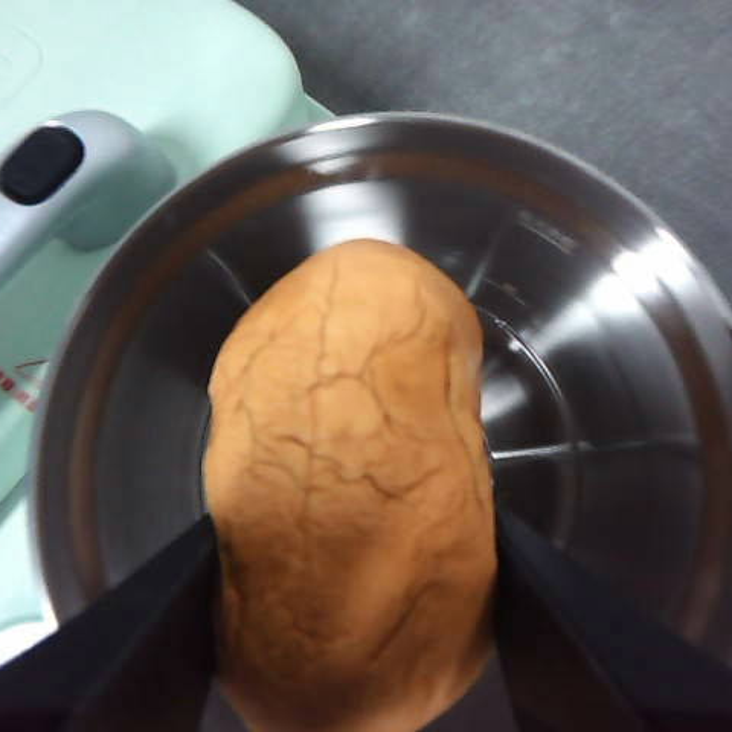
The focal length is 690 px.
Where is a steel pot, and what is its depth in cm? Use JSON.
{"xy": [647, 383], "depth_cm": 16.5}
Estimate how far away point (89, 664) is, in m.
0.07
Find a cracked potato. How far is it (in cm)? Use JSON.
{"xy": [349, 488], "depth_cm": 9.9}
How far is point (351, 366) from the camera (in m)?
0.11
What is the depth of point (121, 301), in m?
0.16
